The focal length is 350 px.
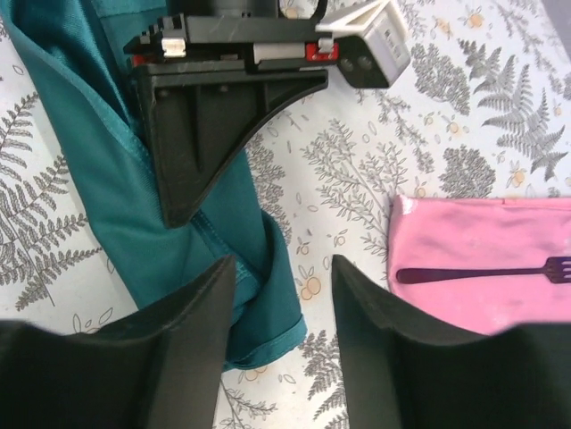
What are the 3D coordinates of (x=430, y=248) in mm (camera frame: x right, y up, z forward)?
(108, -23, 262)

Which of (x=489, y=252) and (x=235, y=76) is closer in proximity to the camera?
(x=235, y=76)

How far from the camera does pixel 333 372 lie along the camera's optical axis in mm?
230

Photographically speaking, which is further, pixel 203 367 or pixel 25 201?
pixel 25 201

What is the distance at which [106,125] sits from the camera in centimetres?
17.9

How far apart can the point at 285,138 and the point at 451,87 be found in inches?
6.66

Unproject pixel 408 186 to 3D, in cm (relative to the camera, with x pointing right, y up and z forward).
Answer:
(9.6, 2.5, 27.4)

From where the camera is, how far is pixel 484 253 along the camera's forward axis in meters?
0.279

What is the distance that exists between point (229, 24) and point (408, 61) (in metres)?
0.125

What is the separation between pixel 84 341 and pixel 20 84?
0.722 feet

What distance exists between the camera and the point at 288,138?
0.808 feet

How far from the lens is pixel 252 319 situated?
0.593 feet

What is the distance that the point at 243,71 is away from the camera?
0.169m

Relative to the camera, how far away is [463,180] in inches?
11.58

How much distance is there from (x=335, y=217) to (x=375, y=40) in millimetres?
114

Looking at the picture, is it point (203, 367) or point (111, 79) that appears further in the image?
point (111, 79)

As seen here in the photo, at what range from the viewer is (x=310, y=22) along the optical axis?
0.558ft

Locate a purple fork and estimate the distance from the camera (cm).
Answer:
(486,270), 28.1 cm
